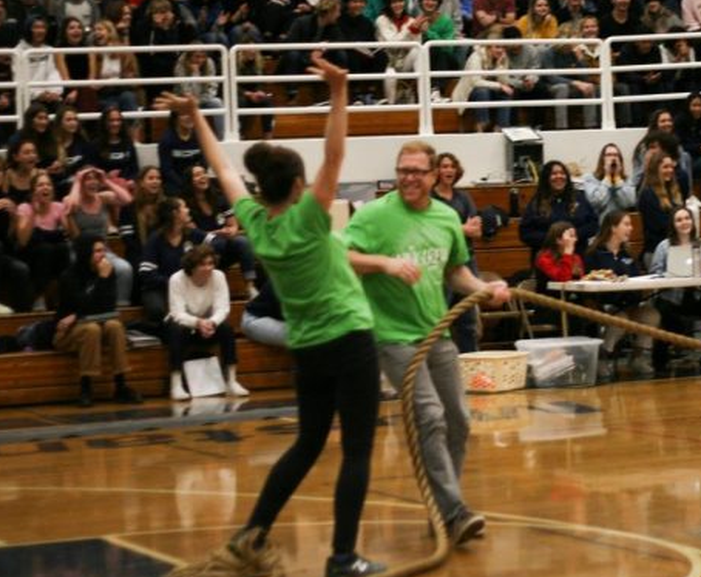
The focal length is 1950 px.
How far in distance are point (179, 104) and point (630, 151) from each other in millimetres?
11597

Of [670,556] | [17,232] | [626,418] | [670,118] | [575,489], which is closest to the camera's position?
[670,556]

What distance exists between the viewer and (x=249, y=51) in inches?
709

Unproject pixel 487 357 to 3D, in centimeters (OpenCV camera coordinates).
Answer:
(103, 52, 1468)

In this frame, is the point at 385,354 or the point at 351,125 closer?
the point at 385,354

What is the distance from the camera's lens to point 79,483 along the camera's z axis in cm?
1099

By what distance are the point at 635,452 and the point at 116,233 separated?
19.8ft

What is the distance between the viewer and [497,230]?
57.7 feet

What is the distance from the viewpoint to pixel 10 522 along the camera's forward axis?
9766 mm

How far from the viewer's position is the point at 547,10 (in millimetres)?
19710

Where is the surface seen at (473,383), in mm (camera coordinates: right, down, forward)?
(929, 719, 14795)

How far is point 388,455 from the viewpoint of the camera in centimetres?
1169

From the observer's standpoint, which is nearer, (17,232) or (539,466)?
(539,466)

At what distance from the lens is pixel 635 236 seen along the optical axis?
18.1m

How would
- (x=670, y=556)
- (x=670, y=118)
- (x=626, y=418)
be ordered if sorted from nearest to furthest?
(x=670, y=556), (x=626, y=418), (x=670, y=118)

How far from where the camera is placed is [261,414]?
14.0 meters

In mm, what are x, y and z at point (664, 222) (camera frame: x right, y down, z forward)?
(2768, -579, 17231)

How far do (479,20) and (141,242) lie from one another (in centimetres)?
530

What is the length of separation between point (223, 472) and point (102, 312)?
168 inches

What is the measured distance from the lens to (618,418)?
1319 centimetres

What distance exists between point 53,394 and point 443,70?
614 cm

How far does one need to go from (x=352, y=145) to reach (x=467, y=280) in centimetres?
928

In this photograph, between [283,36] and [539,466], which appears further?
[283,36]
